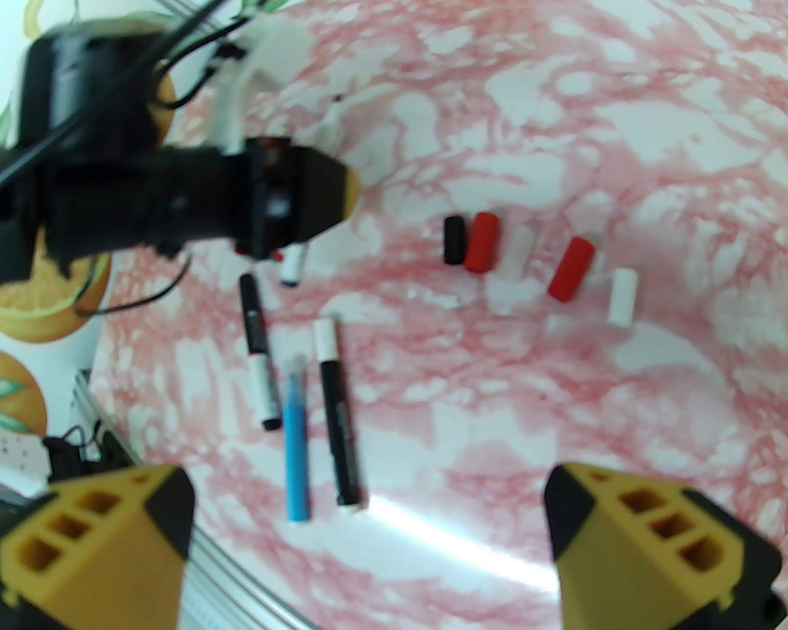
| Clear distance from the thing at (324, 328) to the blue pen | 2.5 cm |
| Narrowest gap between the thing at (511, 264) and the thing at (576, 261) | 2.4 cm |
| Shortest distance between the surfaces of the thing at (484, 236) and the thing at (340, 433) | 10.5 cm |
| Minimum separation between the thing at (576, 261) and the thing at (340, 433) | 14.9 cm |
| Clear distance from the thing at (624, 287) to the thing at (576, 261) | 1.7 cm |
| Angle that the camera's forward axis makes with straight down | 31 deg |
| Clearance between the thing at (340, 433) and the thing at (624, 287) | 17.9 cm |
